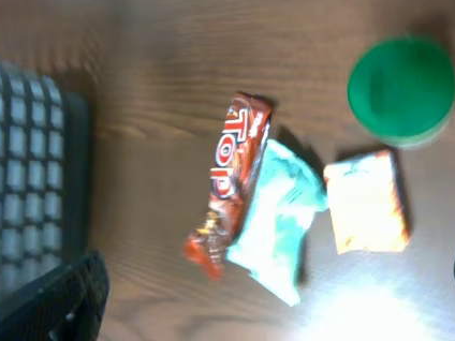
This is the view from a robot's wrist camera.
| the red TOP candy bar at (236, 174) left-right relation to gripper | Left. |
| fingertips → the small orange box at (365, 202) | 19.4 centimeters. |
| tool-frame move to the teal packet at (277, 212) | Right by 0.2 centimeters, then down by 9.9 centimeters, then forward by 16.8 centimeters. |
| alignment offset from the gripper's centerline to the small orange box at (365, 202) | Right by 7.1 centimeters, then down by 8.3 centimeters. |
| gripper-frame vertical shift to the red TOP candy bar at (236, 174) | Down by 9.5 centimeters. |
